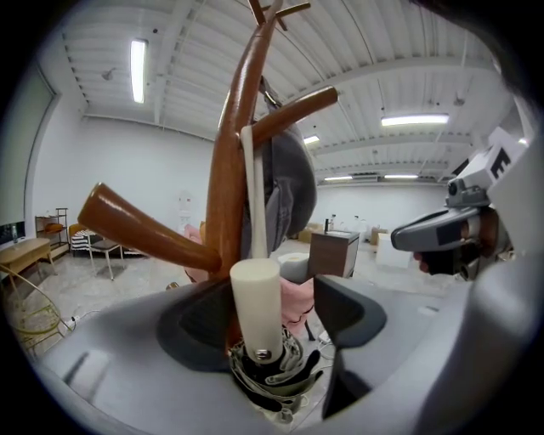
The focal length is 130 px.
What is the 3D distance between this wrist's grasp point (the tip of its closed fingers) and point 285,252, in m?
2.907

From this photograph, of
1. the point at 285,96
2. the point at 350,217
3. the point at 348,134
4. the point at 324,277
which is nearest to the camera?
the point at 324,277

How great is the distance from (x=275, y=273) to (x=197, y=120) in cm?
340.2

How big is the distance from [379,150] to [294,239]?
145.44 inches

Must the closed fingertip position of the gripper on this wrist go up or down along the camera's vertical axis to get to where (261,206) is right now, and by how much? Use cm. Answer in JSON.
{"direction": "up", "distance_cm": 6.0}

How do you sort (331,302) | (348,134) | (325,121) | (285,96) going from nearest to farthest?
(331,302) → (285,96) → (325,121) → (348,134)

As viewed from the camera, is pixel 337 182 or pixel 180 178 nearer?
pixel 180 178

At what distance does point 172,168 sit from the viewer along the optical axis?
224.3 centimetres

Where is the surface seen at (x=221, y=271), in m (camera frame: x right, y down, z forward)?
(-0.049, 0.051, 0.107)

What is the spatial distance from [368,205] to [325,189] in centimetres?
181.9

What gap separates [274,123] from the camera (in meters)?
0.087

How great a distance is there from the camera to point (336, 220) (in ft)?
16.620

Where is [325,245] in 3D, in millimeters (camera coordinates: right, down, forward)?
(592, 342, 1410)

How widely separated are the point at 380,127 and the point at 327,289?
3.291 meters

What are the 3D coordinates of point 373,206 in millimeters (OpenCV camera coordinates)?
(3725, -335, 4143)

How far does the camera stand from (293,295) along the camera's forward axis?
1.332ft

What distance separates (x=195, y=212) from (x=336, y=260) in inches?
114.79

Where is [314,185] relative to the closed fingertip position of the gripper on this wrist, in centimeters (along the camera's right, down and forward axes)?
(3.8, -8.9, 3.4)

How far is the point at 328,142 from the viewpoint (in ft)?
9.393

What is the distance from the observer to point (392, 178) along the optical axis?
11.784 ft

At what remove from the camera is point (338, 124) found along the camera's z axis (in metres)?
2.117

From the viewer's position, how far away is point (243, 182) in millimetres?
101

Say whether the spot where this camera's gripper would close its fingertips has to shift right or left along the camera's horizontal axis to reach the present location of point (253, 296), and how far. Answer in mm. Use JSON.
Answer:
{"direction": "left", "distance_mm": 20}

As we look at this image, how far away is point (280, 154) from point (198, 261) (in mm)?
108

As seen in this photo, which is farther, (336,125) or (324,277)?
(336,125)

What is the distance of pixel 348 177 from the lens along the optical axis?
4384 millimetres

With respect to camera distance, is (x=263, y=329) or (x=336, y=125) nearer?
(x=263, y=329)
